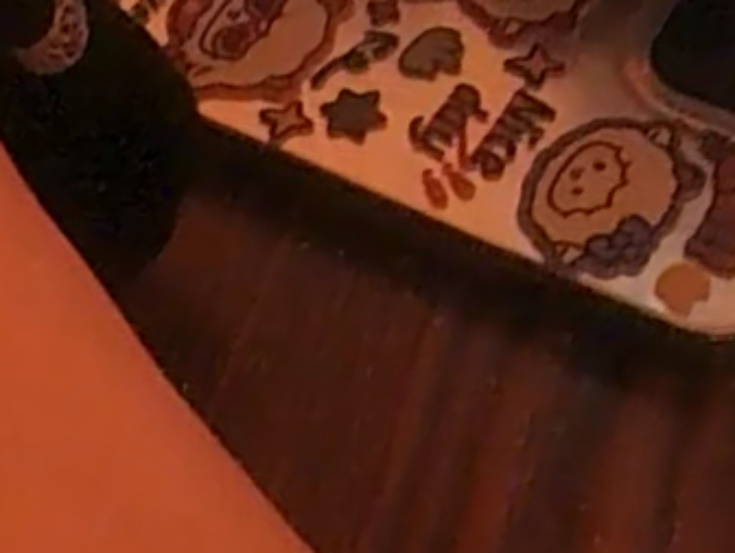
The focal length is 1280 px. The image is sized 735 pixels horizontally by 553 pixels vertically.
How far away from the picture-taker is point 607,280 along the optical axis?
0.171 meters

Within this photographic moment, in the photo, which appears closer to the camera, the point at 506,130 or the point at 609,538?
the point at 609,538

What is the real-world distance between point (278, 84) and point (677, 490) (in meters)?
0.081

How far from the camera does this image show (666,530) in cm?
16.2

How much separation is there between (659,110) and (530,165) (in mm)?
22

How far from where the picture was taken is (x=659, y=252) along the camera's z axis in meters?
0.172

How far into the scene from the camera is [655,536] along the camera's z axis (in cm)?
16.2

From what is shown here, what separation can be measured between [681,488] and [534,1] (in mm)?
78

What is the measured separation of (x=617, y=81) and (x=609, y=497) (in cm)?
6.2

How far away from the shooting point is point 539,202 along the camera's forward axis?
17.7cm

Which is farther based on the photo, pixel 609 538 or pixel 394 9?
pixel 394 9

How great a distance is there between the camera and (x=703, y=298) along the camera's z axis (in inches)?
6.63

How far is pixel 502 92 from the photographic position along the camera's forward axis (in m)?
0.188

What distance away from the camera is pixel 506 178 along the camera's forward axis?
7.07 inches

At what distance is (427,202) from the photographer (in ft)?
0.580

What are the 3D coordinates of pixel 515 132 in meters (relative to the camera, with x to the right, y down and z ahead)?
(0.021, -0.021, 0.184)

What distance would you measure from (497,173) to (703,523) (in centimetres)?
5.4

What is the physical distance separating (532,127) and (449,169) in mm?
14

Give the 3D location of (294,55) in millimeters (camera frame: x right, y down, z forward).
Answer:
(-11, -34, 194)

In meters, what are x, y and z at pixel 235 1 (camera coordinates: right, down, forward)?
(-0.021, -0.044, 0.201)

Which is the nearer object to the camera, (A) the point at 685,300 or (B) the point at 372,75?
(A) the point at 685,300
